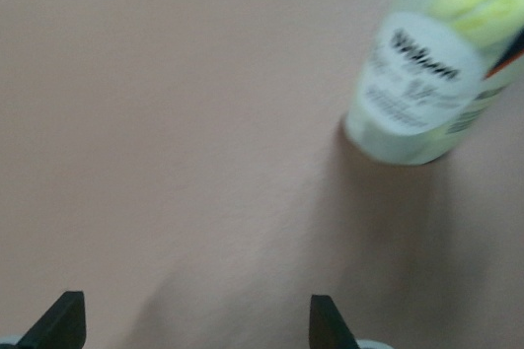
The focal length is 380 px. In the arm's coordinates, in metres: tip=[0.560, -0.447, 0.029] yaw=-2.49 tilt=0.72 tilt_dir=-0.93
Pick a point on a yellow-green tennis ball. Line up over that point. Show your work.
Yellow-green tennis ball: pixel (486, 0)
Where the gripper would land: (201, 334)
Error right in the image ≈ 0.116 m
Error up in the image ≈ 0.094 m
Image right, in the arm's axes = (cos(yaw), sin(yaw)) = (cos(-2.49), sin(-2.49)) = (-0.795, -0.606)
Image up, in the arm's axes = (-sin(yaw), cos(yaw)) = (0.606, -0.795)
Move = error right × image right + error up × image up = 0.116 × (-0.795, -0.606) + 0.094 × (0.606, -0.795) = (-0.035, -0.145) m
Target = tip + move = (0.560, -0.447) + (-0.035, -0.145) = (0.525, -0.592) m
Distance to move = √((-0.035)² + (-0.145)²) = 0.149 m
Lined up already (within 0.02 m)? 0.149 ≥ 0.02, so no
